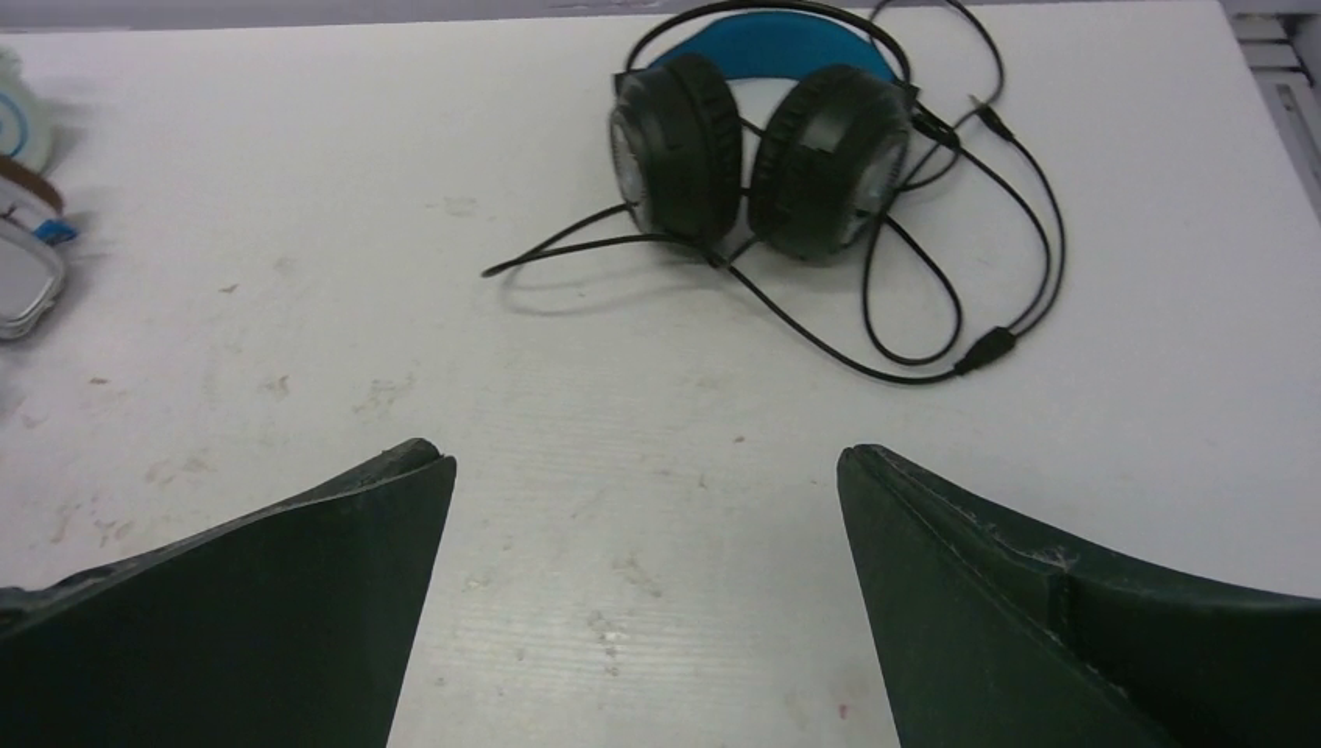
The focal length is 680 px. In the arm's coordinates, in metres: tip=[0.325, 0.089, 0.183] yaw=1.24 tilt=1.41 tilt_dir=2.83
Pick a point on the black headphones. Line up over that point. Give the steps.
Black headphones: at (827, 164)
Going straight down, the gripper lands at: (699, 618)
Error right in the image ≈ 0.075 m
Error up in the image ≈ 0.189 m
Image right, in the arm's axes = (cos(yaw), sin(yaw)) = (cos(1.24), sin(1.24)) = (0.325, 0.946)
Image up, in the arm's axes = (-sin(yaw), cos(yaw)) = (-0.946, 0.325)
Move = error right × image right + error up × image up = 0.075 × (0.325, 0.946) + 0.189 × (-0.946, 0.325) = (-0.154, 0.132) m
New position = tip + move = (0.325, 0.089) + (-0.154, 0.132) = (0.171, 0.221) m
Length of the move = √((-0.154)² + 0.132²) = 0.203 m
Lined up before moving (within 0.02 m)? 0.203 ≥ 0.02, so no
